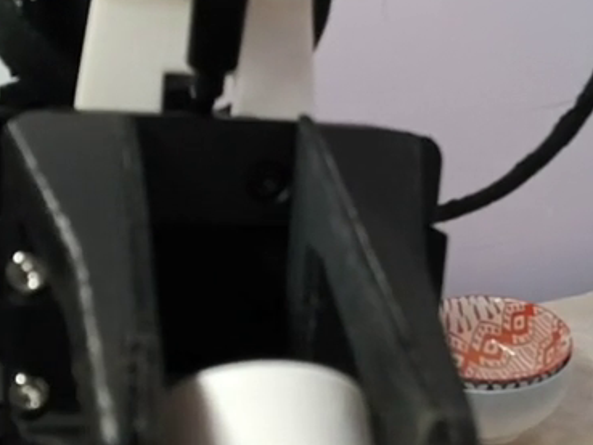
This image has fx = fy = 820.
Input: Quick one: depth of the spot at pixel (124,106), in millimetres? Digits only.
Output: 165
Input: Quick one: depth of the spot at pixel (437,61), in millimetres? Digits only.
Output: 717
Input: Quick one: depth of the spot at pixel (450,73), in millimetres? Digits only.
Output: 723
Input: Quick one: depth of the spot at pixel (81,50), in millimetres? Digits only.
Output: 206
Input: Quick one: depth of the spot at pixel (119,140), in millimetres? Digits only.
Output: 127
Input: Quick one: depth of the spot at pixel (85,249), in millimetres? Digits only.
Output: 101
